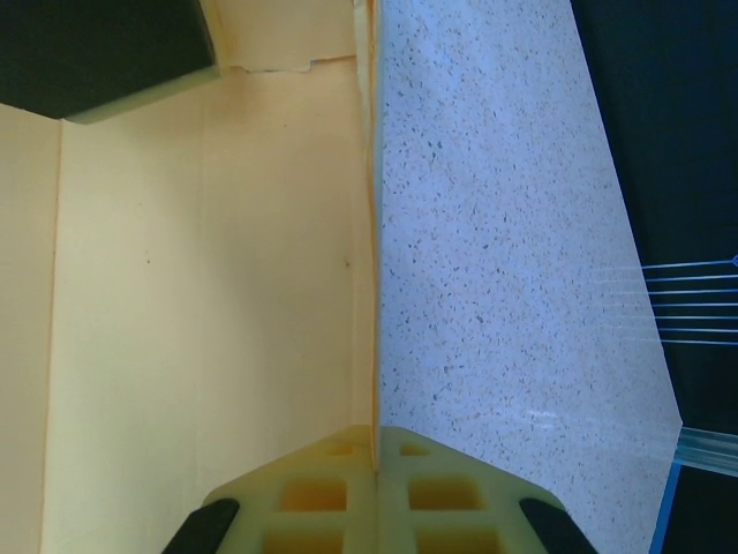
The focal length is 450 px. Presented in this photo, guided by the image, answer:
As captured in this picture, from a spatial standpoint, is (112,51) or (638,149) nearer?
(112,51)

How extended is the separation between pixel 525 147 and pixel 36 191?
30.2cm

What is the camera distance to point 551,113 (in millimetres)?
364

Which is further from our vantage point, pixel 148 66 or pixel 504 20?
pixel 504 20

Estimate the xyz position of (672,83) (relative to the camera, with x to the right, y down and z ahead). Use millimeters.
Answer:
(275, -180, 407)

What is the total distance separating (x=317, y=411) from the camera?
0.147 meters

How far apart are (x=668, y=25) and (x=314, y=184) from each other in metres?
0.408

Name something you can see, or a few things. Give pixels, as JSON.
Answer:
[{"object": "paper box", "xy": [371, 290]}]

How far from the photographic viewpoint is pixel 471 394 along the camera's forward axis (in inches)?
10.83

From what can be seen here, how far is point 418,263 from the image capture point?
0.247 meters

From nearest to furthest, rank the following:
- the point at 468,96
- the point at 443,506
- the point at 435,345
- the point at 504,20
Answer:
the point at 443,506 < the point at 435,345 < the point at 468,96 < the point at 504,20

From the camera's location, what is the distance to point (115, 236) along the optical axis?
0.445ft

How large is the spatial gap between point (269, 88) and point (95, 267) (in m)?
0.079

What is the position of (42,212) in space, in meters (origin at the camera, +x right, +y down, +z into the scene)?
(-0.095, -0.020, 0.129)

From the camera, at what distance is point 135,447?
5.33 inches

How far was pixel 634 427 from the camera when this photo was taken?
1.534 ft

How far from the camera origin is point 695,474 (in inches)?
23.39

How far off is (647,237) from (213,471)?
0.519 m
